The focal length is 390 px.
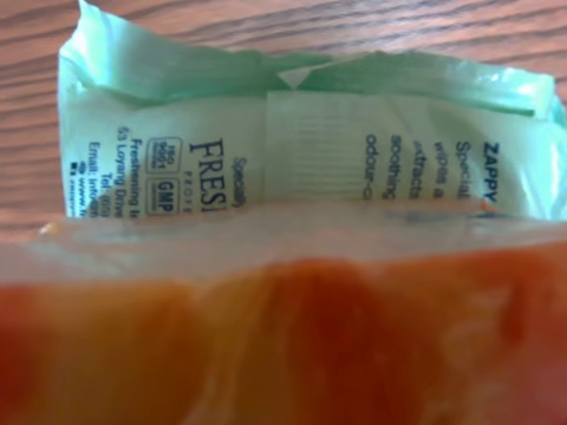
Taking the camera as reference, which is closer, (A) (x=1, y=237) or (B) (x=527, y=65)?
(B) (x=527, y=65)

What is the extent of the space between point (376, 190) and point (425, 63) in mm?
55

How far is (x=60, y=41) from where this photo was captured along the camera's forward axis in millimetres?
165

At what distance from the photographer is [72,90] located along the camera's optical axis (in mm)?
154

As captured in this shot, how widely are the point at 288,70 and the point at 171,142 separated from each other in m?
0.055

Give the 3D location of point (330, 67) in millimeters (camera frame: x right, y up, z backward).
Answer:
(19, 58, -154)

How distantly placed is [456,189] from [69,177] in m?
0.159

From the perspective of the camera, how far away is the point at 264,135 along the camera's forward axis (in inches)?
6.21

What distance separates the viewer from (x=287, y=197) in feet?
0.525

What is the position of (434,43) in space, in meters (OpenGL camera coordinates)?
(0.061, 0.068, -0.150)

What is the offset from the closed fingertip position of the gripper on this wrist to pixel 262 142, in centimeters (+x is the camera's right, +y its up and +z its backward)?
(-1.4, 6.3, -6.3)

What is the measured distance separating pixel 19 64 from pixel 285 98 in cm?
11.4

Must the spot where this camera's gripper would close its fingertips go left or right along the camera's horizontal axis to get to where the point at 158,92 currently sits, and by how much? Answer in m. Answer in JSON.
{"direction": "left", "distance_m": 0.055}

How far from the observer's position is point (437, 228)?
157 mm

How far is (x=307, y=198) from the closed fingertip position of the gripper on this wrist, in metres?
0.077

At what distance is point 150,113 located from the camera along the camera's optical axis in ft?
0.511

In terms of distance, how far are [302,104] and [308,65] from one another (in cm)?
1.6

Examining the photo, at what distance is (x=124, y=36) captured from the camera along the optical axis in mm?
150

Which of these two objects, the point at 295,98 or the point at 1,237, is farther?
the point at 1,237

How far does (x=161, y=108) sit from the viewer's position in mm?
156

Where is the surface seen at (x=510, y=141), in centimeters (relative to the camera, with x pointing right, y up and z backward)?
(9.6, 3.0, -15.5)

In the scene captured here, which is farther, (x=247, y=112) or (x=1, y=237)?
(x=1, y=237)

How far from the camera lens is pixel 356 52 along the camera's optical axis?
0.505ft

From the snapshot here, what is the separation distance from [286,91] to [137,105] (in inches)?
2.34
